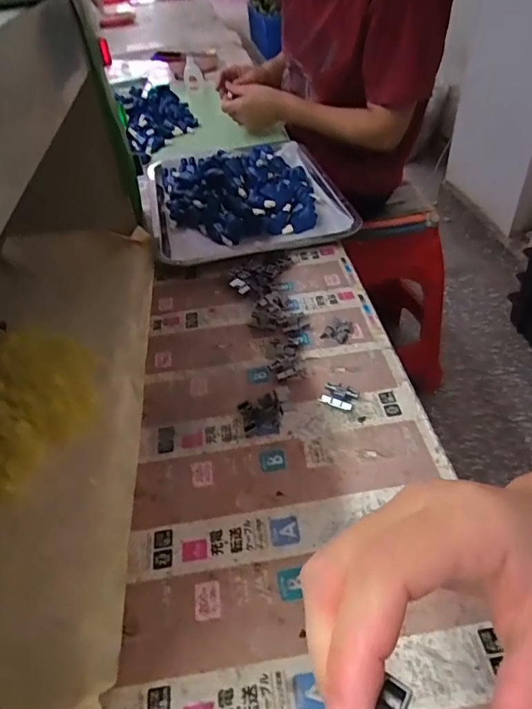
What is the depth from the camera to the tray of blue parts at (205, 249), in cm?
68.6
